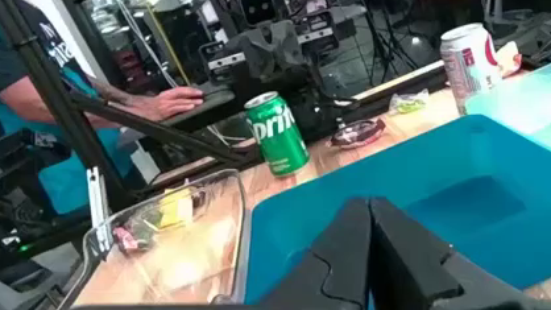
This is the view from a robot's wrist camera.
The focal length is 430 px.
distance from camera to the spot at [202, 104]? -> 48.3 inches from the camera.
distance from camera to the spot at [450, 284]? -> 2.4 inches from the camera.
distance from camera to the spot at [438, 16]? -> 113.7 inches from the camera.
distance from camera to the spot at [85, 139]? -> 29.9 inches from the camera.
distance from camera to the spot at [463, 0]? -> 96.1 inches from the camera.
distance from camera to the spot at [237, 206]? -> 25.6 inches from the camera.
